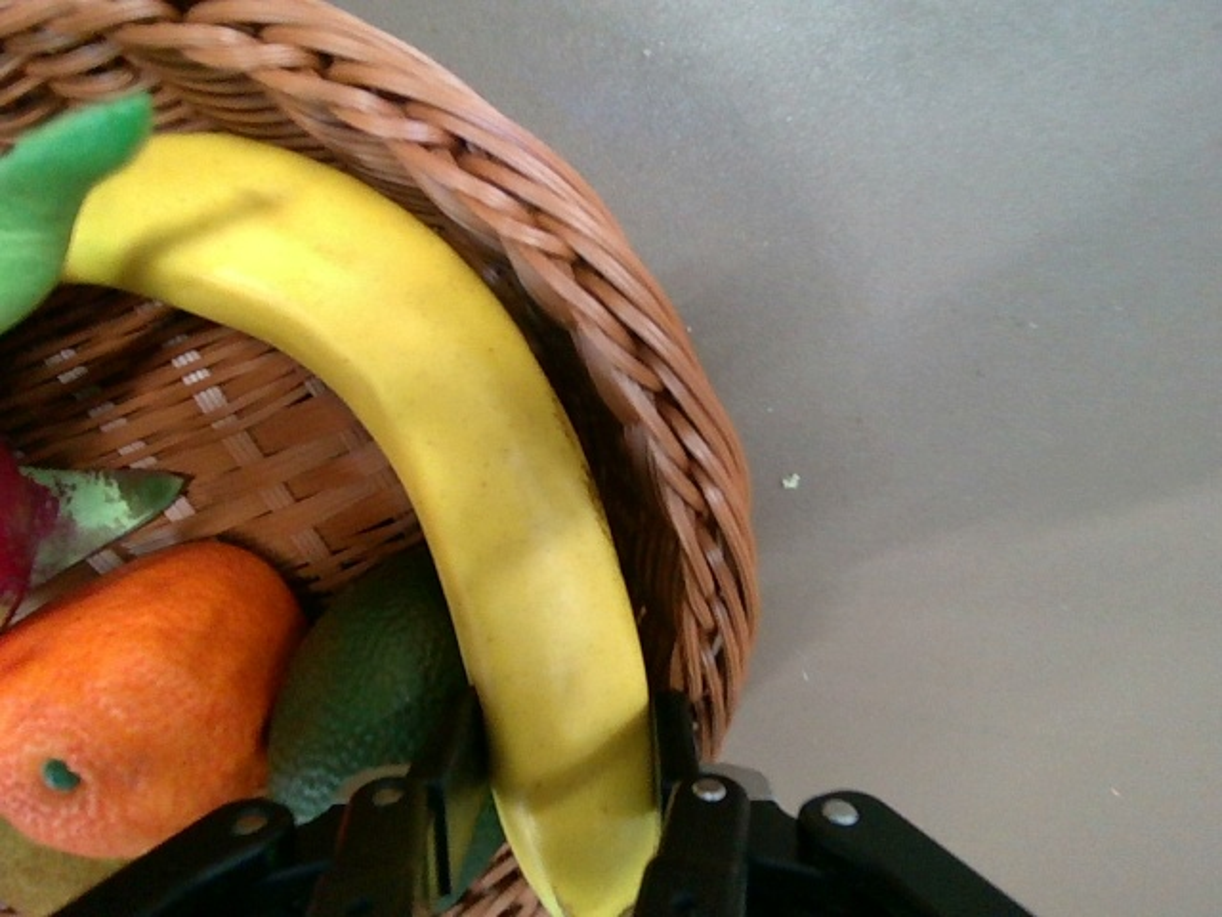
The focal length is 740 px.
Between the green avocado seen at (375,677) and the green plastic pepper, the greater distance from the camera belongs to the green avocado.
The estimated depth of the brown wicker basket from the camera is 19 centimetres.
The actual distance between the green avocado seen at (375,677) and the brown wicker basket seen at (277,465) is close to 7 centimetres.
